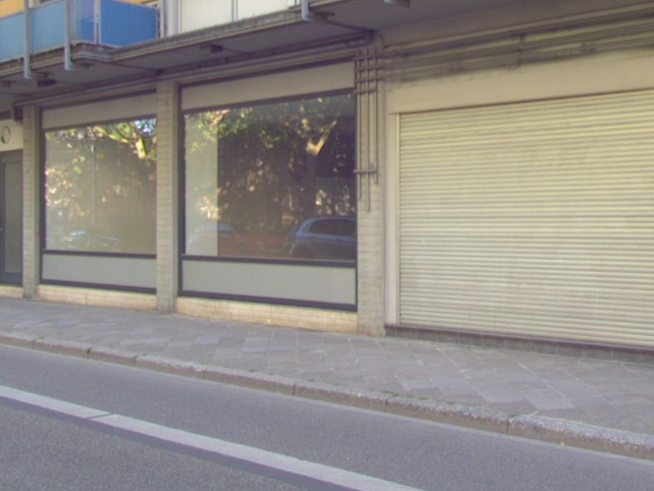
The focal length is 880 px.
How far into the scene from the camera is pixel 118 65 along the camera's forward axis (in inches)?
498

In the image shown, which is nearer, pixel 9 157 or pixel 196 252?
pixel 196 252

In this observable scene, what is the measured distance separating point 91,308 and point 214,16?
5210 mm

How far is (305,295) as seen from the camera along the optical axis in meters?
11.4

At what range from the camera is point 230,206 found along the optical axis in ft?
63.0

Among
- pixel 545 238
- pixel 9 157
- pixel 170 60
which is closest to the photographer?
pixel 545 238

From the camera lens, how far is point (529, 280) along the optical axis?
30.3ft

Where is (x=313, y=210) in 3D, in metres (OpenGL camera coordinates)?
(-0.31, 0.83, -21.17)

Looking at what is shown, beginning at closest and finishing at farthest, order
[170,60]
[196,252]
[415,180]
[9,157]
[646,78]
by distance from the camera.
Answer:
[646,78]
[415,180]
[170,60]
[196,252]
[9,157]

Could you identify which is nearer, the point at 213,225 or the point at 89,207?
the point at 213,225

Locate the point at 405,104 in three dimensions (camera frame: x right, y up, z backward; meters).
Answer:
(0.92, 1.59, -10.22)

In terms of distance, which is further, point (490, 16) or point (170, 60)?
point (170, 60)

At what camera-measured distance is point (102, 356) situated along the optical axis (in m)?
10.2

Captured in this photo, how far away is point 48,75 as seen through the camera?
13274 mm

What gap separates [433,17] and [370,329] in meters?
3.63

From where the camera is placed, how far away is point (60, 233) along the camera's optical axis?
637 inches

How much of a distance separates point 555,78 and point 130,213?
10445mm

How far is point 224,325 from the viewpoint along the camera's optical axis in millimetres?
12045

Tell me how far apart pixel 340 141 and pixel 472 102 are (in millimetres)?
12304

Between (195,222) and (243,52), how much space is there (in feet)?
9.52

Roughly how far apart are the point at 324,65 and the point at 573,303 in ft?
14.1

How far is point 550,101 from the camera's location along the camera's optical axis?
355 inches

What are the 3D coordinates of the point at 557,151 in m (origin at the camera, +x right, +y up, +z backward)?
(2.37, 0.94, -8.99)
